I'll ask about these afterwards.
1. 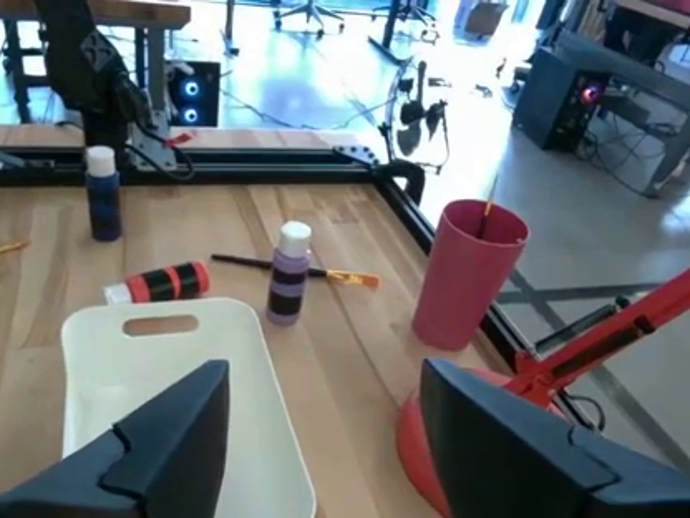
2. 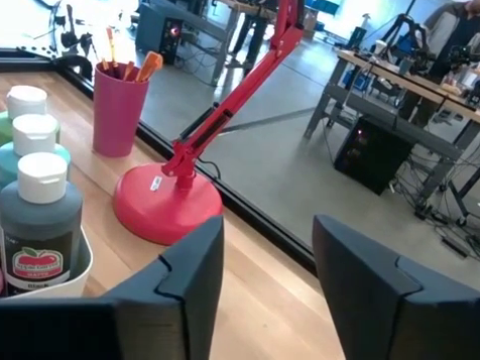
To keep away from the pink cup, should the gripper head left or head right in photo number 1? left
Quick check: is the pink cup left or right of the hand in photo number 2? left
